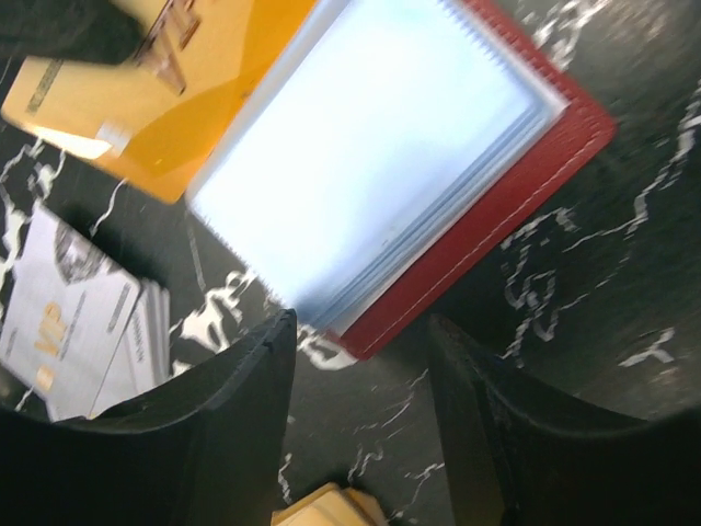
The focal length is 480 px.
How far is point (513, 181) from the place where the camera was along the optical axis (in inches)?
4.96

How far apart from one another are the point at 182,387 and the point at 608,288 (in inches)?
4.46

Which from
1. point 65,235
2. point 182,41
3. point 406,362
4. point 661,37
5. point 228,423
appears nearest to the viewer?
point 228,423

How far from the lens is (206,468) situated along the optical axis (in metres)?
0.069

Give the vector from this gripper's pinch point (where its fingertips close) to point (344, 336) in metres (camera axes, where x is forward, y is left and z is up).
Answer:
(0.006, 0.005, -0.005)

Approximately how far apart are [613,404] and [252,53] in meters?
0.151

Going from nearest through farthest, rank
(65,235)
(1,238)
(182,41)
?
(182,41) → (65,235) → (1,238)

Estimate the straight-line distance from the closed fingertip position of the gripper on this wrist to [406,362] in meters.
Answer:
0.023

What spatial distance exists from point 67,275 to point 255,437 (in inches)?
5.28

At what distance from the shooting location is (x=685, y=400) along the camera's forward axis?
131 mm

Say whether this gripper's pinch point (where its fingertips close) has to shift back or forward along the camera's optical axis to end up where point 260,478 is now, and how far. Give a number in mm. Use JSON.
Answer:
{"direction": "back", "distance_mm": 47}

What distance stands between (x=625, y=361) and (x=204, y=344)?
14.7 cm

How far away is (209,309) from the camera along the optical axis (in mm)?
182

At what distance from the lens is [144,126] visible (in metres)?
0.149

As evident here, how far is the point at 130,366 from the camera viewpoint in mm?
193

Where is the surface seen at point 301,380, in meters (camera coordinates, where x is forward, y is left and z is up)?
(0.176, 0.018, -0.044)

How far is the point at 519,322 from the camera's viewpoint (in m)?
0.142

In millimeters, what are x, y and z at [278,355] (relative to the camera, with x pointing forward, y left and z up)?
(122, 18, -24)

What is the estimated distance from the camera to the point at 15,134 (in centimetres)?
19.2

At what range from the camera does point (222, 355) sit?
4.18 inches

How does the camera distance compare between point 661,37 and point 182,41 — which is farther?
point 182,41

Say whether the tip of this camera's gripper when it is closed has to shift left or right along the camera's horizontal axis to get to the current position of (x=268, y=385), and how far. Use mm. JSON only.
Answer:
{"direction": "left", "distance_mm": 22}

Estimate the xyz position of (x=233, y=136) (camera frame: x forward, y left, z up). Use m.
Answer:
(0.150, 0.036, 0.040)

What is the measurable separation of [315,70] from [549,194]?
0.072 meters

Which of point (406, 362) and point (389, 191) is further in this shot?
point (406, 362)

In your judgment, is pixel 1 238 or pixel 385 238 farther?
pixel 1 238
